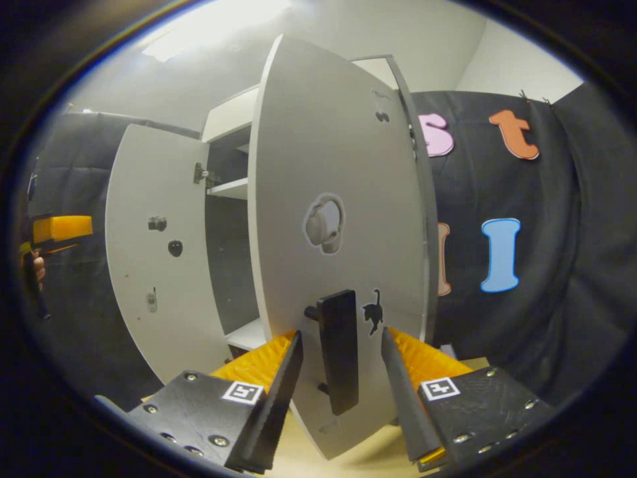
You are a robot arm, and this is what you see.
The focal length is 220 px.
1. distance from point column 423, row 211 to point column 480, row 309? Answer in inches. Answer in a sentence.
From point column 423, row 211 to point column 480, row 309 it is 26.1in.
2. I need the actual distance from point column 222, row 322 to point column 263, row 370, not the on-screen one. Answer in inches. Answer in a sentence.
The Euclidean distance from point column 222, row 322 to point column 263, row 370 measures 20.9in.
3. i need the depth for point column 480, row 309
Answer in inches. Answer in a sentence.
Relative to the camera, point column 480, row 309 sits at a depth of 23.9in.
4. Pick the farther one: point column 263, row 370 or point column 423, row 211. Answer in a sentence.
As for point column 263, row 370 and point column 423, row 211, the farther away is point column 423, row 211.
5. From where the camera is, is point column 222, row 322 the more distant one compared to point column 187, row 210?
yes
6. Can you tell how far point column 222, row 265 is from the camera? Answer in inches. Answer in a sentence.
The scene depth at point column 222, row 265 is 21.8in.
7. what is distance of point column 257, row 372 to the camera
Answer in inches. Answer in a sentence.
Point column 257, row 372 appears at a camera distance of 3.3in.
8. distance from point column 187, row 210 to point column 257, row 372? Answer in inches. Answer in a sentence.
The vector from point column 187, row 210 to point column 257, row 372 has a length of 19.0in.
